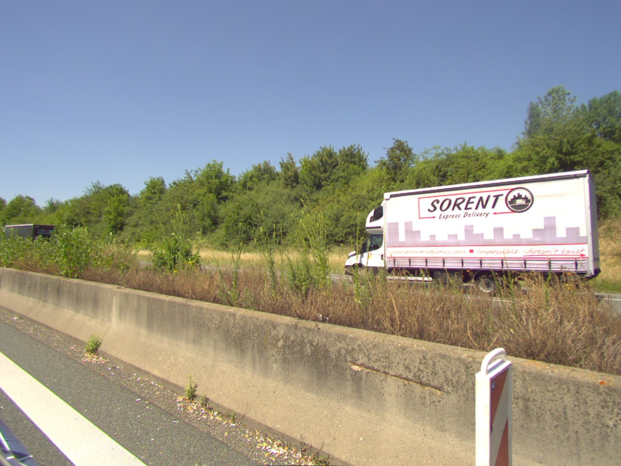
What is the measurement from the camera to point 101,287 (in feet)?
17.1

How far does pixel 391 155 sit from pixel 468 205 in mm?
17695

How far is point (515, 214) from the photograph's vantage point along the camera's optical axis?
12.4 meters

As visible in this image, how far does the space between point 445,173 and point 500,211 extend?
15764 mm

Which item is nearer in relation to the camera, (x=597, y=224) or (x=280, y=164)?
(x=597, y=224)

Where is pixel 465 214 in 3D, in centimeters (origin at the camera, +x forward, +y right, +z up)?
(1340, 530, 61)

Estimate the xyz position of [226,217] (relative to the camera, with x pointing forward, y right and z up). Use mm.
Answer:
(41952, -9176, 1613)

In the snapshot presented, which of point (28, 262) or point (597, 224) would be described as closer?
point (28, 262)

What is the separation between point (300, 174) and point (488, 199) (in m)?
26.4

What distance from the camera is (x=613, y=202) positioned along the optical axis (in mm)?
10919

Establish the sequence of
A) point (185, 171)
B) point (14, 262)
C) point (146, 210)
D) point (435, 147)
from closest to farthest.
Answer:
1. point (14, 262)
2. point (435, 147)
3. point (185, 171)
4. point (146, 210)

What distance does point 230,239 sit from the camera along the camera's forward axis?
3776cm

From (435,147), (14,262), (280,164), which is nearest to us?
(14,262)

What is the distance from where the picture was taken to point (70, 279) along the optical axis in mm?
6266

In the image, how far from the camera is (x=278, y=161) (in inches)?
1569

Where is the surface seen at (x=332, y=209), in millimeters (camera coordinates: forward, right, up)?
(30084, 1646, 1774)

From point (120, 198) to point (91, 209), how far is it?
16.6 feet

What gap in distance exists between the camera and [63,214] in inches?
3083

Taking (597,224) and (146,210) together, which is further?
(146,210)

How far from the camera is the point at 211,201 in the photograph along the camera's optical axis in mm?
42695

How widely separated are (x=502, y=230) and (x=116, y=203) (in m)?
56.4

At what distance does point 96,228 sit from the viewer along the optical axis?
60226mm

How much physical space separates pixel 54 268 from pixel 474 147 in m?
28.2
